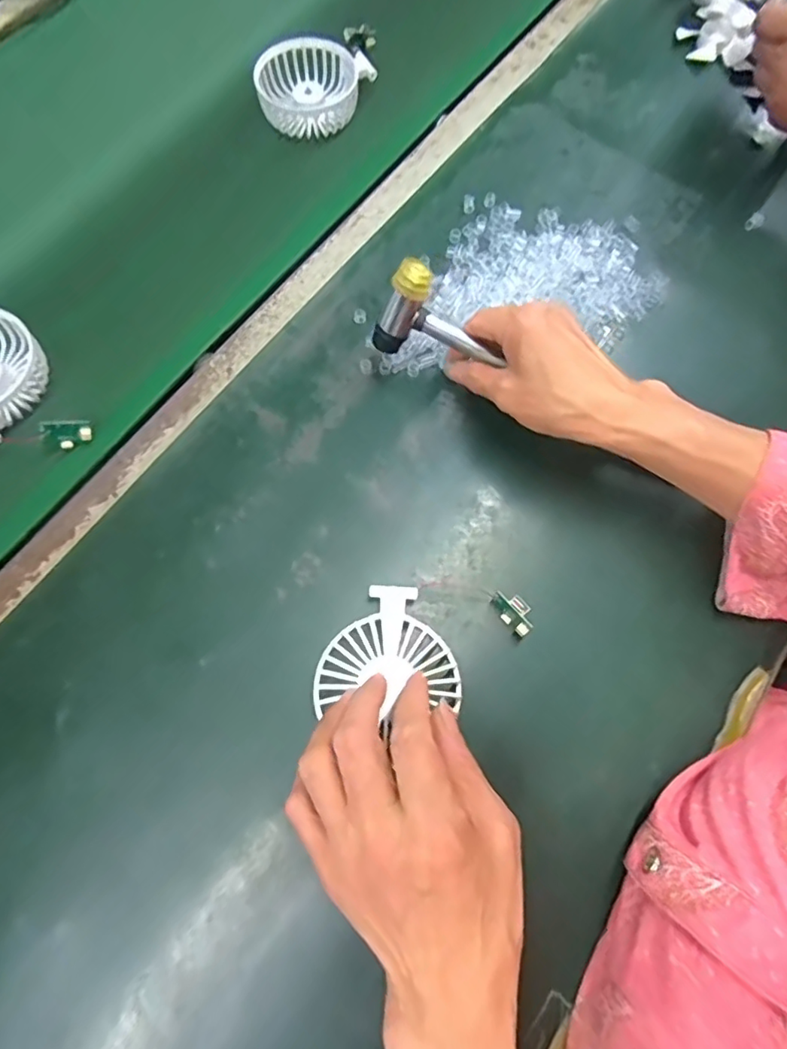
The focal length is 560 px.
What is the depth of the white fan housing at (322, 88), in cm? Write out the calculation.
Endpoints: (252, 77), (377, 77)
Real span ≈ 11.1 cm
Span in the image = 377 − 252 = 125 px
Depth = focal length × real span ÷ span in the image = 560 × 11.1 ÷ 125 = 49.7 cm
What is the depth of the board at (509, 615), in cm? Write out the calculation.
Endpoints: (496, 592), (529, 633)
Real span ≈ 3.3 cm
Span in the image = √((529 − 496)² + (633 − 592)²) = 53 px
Depth = focal length × real span ÷ span in the image = 560 × 3.3 ÷ 53 = 34.9 cm
